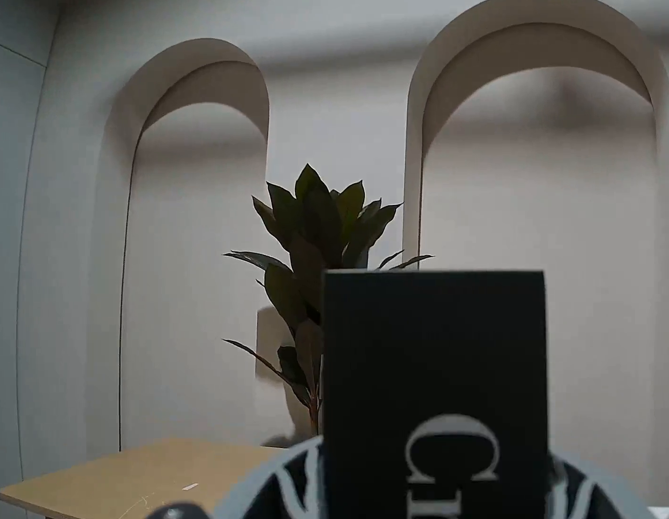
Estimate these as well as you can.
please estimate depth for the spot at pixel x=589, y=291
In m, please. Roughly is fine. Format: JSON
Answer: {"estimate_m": 1.32}
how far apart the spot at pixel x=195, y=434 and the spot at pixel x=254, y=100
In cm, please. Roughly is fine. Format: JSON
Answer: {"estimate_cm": 133}
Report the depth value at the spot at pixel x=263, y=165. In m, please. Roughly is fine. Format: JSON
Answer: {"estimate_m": 1.85}
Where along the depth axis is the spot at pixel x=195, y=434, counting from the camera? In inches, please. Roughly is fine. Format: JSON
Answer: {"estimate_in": 72}
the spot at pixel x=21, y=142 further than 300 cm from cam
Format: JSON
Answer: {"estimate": false}
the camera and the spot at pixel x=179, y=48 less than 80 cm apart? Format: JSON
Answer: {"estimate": false}
